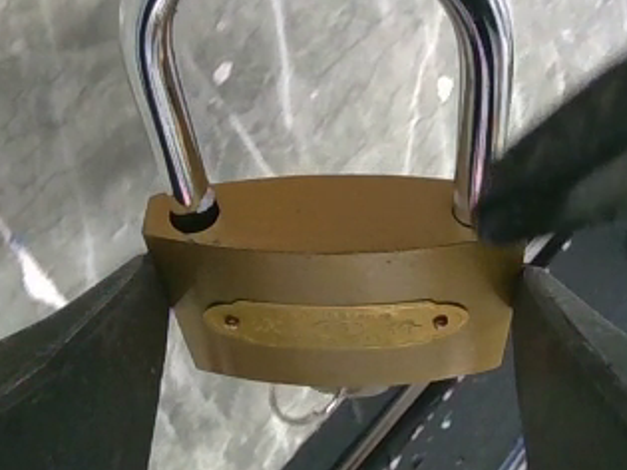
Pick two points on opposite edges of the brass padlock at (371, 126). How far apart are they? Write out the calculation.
Real size ≈ 5.4 cm
Endpoints: (153, 144), (506, 115)
Apparent size = √((506 − 153)² + (144 − 115)²) = 354 px
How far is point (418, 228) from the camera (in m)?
0.134
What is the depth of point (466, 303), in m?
0.142
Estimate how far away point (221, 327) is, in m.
0.147
